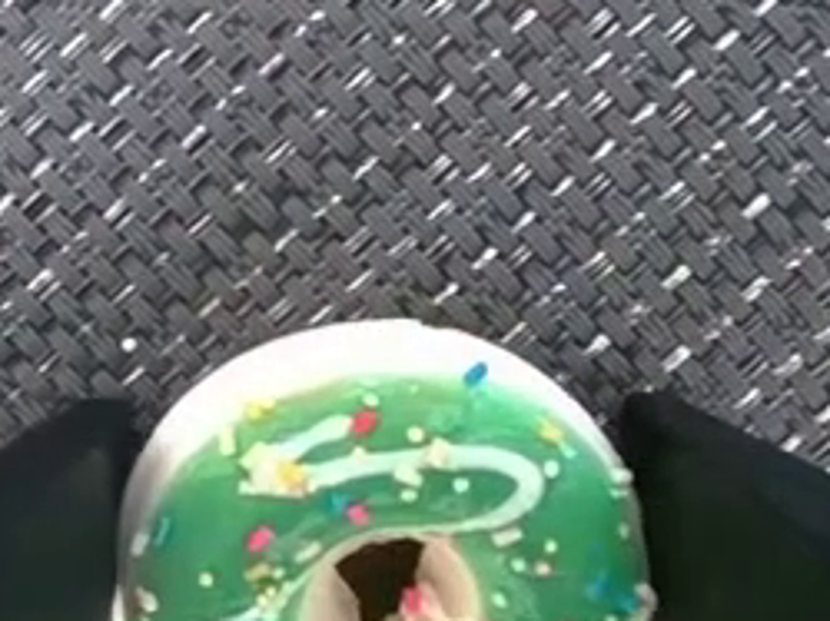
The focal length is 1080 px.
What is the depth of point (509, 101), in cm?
10.1
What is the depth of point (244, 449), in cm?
8.9
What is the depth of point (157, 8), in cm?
10.1
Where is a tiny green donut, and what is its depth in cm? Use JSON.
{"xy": [383, 616], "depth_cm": 9.7}
